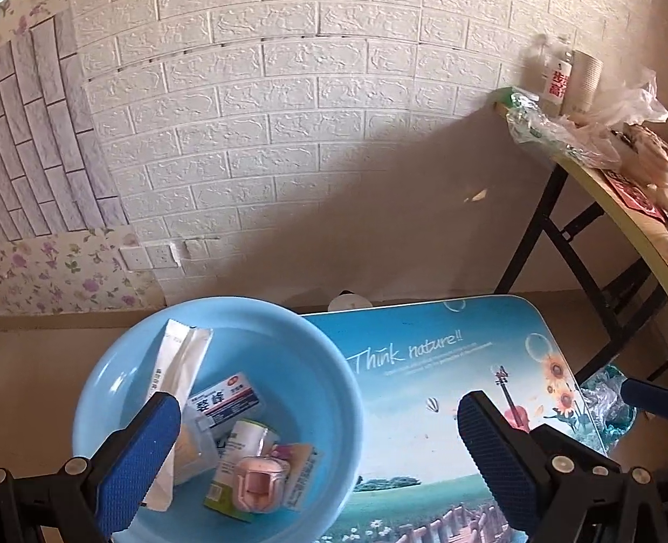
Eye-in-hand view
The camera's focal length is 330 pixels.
What distance separates the spot at pixel <69, 336> from the camera? Give it in millimetres. 994 mm
Which is the far one, the spot at pixel <226, 252> or the spot at pixel <369, 140>? the spot at pixel <226, 252>
Can you see whether the spot at pixel <348, 276> or the spot at pixel <329, 123> is farther from the camera? the spot at pixel <348, 276>
Let me know the depth of the spot at pixel <223, 55>. Give it in millimetres. 509 mm
Report the depth value at the spot at pixel <93, 222>. Give it in millimetres. 719 mm
